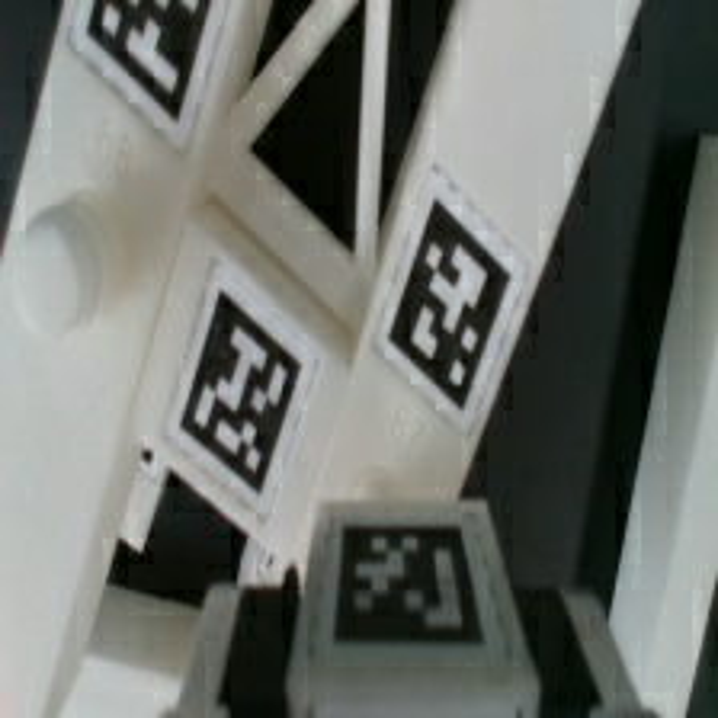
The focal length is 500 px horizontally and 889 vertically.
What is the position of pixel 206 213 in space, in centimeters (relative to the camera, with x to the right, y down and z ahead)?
(-3.5, -1.8, 11.3)

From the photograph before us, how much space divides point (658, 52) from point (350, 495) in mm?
170

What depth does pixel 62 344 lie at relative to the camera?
4.35 inches

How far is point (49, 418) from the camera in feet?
0.369

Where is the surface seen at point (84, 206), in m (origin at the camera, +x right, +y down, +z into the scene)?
(-0.056, -0.017, 0.102)

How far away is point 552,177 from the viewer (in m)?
0.113

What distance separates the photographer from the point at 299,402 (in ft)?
0.383

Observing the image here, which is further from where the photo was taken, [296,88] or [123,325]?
[296,88]

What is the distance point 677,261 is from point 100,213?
217mm

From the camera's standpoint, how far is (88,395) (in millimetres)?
112

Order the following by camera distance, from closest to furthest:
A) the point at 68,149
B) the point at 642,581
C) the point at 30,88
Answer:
1. the point at 68,149
2. the point at 30,88
3. the point at 642,581

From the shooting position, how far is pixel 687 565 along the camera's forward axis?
0.669 feet

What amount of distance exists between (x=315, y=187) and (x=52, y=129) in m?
0.109

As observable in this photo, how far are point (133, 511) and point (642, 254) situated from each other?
22.0 centimetres

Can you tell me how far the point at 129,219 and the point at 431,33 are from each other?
5.06 inches

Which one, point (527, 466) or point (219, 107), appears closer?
point (219, 107)

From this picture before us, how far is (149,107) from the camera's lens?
105mm

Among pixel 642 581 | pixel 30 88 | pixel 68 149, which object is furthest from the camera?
pixel 642 581

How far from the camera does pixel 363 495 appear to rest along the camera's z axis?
0.392 ft

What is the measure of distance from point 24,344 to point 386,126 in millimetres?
132

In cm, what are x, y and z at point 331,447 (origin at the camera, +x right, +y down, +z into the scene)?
(-0.8, 1.2, 11.9)

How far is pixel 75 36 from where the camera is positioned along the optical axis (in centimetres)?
10.3

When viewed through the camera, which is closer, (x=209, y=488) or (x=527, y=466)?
(x=209, y=488)
